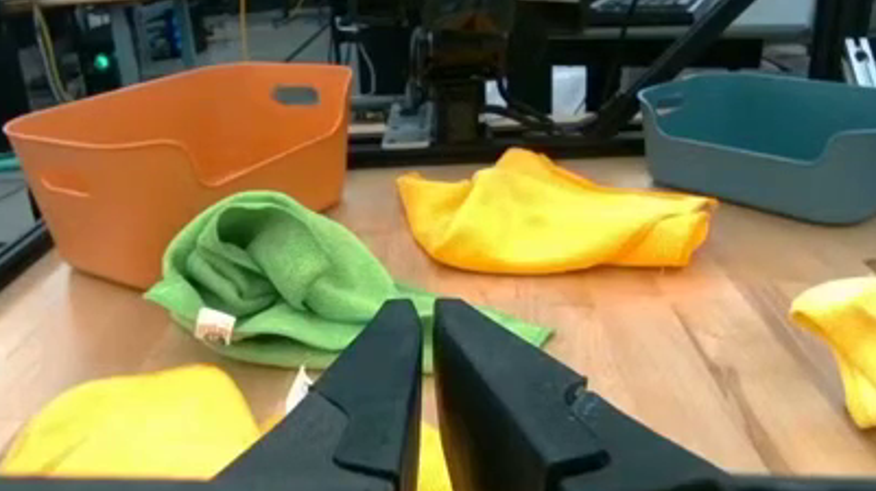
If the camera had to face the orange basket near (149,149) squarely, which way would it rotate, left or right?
left
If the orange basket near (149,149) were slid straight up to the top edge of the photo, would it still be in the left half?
yes
